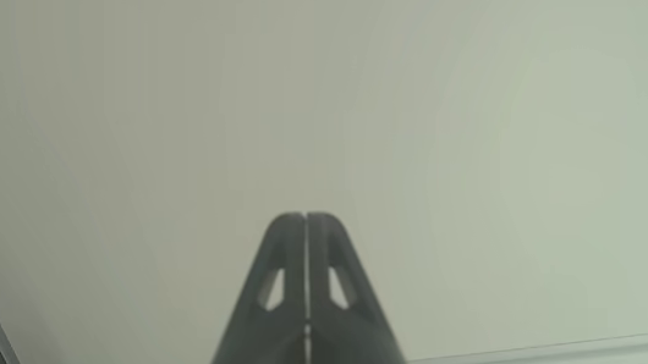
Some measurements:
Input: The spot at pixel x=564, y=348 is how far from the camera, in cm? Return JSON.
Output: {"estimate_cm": 99.6}
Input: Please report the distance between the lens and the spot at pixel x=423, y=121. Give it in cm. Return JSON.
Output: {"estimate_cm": 75.1}
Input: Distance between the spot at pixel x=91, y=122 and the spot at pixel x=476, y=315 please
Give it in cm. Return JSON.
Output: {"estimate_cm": 63.7}
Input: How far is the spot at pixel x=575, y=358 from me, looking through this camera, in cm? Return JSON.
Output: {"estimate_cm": 99.5}
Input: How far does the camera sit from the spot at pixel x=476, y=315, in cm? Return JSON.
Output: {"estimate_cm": 94.3}
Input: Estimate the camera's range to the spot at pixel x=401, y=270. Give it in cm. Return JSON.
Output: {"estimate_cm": 87.7}
